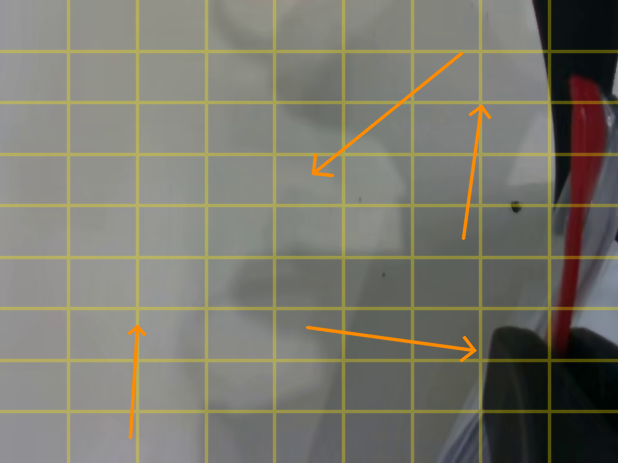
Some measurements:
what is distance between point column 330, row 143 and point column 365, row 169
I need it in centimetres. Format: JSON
{"result_cm": 1.9}

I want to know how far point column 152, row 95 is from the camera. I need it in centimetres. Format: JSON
{"result_cm": 26.3}

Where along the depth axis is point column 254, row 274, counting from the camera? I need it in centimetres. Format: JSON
{"result_cm": 25.1}

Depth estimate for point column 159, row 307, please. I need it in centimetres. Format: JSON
{"result_cm": 25.4}

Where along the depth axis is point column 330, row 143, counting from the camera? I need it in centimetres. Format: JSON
{"result_cm": 25.5}

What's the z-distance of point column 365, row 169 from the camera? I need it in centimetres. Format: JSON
{"result_cm": 25.4}

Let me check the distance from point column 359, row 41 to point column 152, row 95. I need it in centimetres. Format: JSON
{"result_cm": 9.5}

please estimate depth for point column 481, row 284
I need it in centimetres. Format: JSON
{"result_cm": 25.3}

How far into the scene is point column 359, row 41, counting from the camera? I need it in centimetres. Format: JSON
{"result_cm": 26.4}

